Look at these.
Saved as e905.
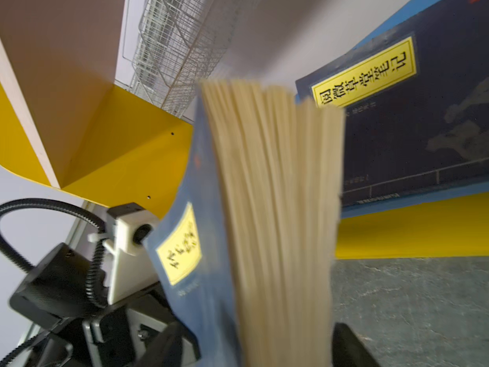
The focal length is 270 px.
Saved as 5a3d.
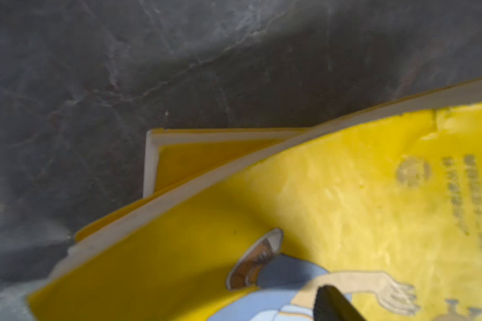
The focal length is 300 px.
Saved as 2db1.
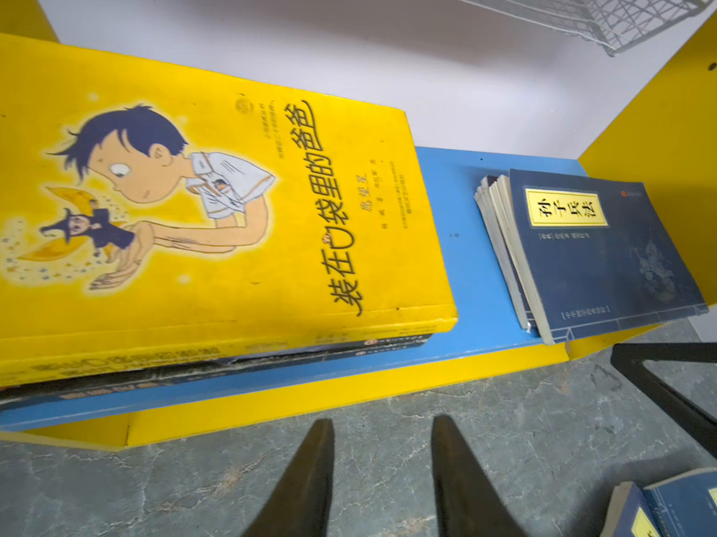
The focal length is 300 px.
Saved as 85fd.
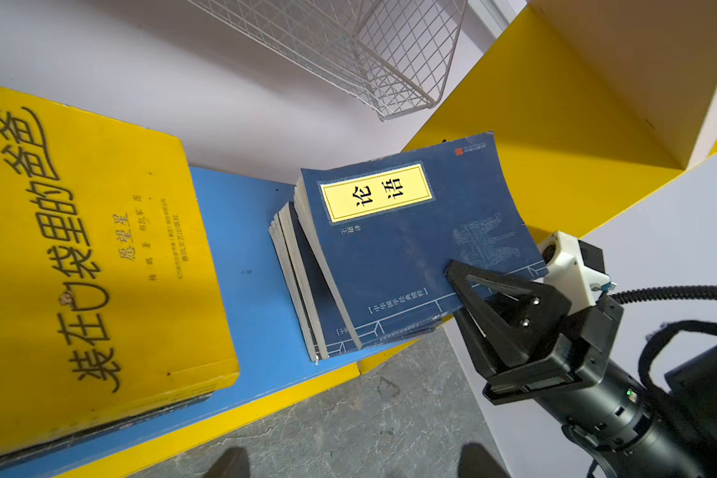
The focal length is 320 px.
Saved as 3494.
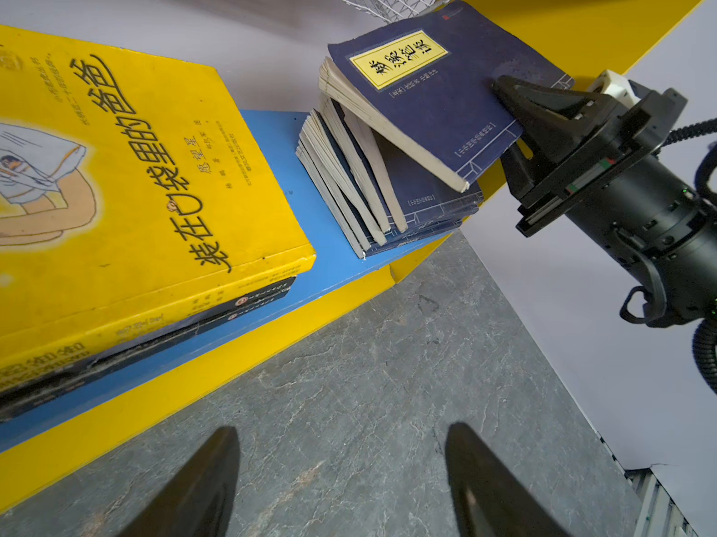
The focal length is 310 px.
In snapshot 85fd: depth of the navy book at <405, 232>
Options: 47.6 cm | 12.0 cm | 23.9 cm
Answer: 23.9 cm
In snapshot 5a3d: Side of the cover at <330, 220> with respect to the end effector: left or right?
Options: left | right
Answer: right
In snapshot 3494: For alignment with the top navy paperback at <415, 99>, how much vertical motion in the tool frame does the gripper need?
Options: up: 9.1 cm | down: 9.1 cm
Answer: up: 9.1 cm
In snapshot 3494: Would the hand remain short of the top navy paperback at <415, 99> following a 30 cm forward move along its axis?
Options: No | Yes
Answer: No
